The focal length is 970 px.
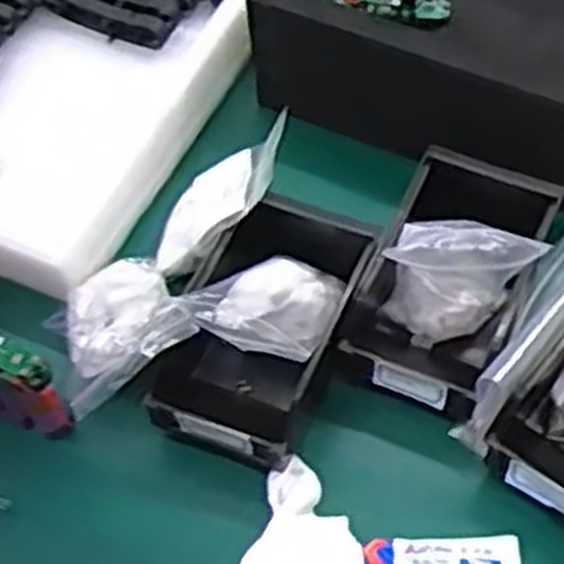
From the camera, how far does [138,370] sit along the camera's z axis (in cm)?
64.9

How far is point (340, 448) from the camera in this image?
688mm

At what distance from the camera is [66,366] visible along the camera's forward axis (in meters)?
0.695

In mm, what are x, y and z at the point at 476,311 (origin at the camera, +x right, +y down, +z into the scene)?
(140, 21, 684)

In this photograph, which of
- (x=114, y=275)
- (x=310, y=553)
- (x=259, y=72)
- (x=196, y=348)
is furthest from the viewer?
(x=259, y=72)

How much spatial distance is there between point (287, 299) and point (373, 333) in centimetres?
8.4

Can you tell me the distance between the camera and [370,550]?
0.607 m

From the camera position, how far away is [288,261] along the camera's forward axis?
0.692 metres

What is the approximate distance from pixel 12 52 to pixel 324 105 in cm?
29.8

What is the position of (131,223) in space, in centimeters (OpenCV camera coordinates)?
(-12.1, -4.7, 80.3)

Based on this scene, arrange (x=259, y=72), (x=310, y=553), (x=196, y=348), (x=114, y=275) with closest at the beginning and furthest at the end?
(x=310, y=553) < (x=196, y=348) < (x=114, y=275) < (x=259, y=72)

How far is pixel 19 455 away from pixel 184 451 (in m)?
0.118

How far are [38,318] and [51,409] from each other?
0.101 m

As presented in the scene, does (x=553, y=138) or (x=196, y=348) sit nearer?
(x=196, y=348)

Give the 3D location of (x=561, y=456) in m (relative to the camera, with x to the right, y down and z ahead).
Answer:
(0.196, 0.123, 0.660)

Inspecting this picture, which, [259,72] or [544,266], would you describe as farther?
[259,72]

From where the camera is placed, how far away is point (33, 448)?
0.708 m

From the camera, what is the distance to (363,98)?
2.696ft

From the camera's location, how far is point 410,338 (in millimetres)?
711

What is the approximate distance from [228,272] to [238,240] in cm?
2.3

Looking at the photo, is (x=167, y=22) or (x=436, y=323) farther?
(x=167, y=22)

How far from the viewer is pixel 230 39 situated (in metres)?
0.843

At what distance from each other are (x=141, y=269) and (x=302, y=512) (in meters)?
0.235
